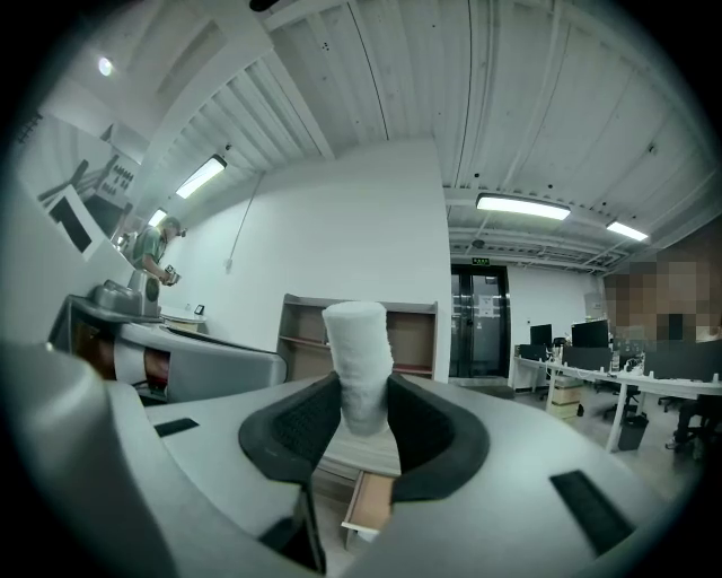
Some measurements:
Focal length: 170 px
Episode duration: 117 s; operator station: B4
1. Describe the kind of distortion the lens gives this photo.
Strong fisheye curvature with dark corners
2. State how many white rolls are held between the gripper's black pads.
One
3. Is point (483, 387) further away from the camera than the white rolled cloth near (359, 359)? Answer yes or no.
Yes.
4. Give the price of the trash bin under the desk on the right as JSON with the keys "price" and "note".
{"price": null, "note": "The photo can't show what the bin cost."}
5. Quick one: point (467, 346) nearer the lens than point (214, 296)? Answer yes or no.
No.
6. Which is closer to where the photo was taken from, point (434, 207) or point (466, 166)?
Point (434, 207).
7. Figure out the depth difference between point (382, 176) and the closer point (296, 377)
0.21m.
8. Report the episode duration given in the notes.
The episode duration is 117 s.
